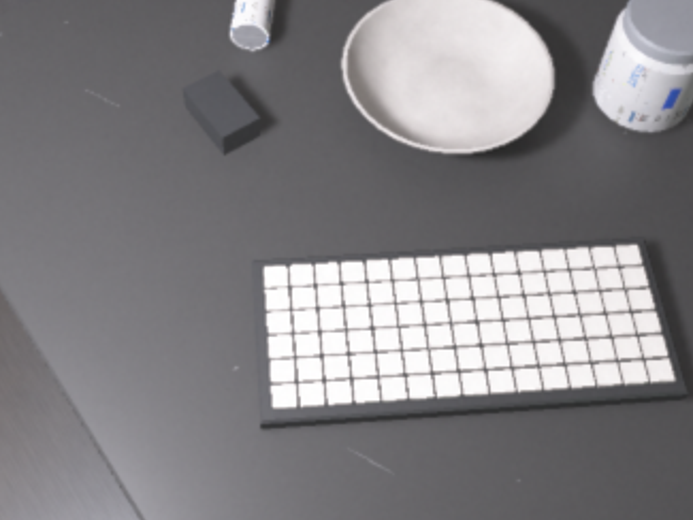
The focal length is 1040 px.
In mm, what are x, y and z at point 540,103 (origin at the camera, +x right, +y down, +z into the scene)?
(157, -127, 841)

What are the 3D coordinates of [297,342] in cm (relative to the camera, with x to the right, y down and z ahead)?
(-3.5, 5.8, 73.6)

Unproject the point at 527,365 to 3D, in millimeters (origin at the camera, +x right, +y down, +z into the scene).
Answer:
(128, 74, 736)

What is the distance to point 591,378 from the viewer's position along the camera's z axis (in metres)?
0.732

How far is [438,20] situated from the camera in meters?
0.899

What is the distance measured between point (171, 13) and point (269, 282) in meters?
0.296

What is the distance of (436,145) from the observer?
832mm

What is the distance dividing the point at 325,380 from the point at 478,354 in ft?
0.362

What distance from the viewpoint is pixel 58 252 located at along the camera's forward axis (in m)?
0.784

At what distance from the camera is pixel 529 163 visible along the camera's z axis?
33.31 inches

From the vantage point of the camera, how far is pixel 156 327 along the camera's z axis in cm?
75.6

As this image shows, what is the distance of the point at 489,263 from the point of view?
0.776 meters

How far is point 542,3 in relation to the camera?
93.8 cm

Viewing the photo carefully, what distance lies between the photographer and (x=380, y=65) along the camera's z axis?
88.0 centimetres

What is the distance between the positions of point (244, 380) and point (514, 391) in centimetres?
19.1

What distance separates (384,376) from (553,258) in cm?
16.1
